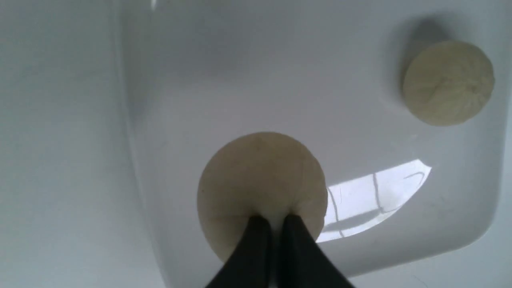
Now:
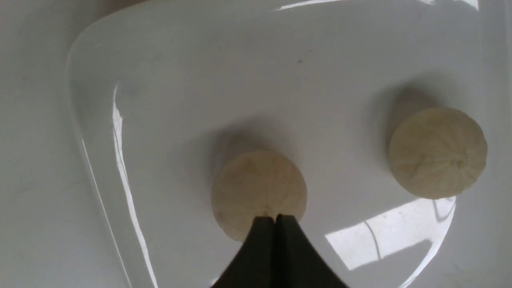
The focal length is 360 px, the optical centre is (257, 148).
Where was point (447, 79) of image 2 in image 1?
[460, 16]
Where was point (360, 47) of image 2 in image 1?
out of view
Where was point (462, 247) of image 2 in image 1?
[449, 182]
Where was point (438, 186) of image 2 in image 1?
[452, 110]
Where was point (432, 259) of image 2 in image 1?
[422, 190]
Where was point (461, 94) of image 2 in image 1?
[470, 34]
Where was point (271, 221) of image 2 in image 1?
on the gripper
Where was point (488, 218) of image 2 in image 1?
[474, 156]
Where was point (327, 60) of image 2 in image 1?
out of view
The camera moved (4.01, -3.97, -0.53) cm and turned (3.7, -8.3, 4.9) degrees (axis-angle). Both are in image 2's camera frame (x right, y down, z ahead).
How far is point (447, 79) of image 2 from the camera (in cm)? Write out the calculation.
Match in image 1: (460, 16)
Lens distortion: small
With the camera's turn undone = (460, 16) rotated by (-3.7, 8.3, -4.9) degrees = (517, 10)
Disparity in x = 517 − 447 = 70 px
Pixels from centre = 517 − 257 = 260 px
Depth = (focal length × move right − pixels from centre × move ahead) / disparity = (360 × 4.01 − 260 × (-0.53)) / 70 = (1443.6 − (-137.8)) / 70 = 1581.4 / 70 = 22.6 cm
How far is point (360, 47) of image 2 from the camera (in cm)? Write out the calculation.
Match in image 1: out of view, so can't triangulate
Estimated depth ≈ 21.2 cm
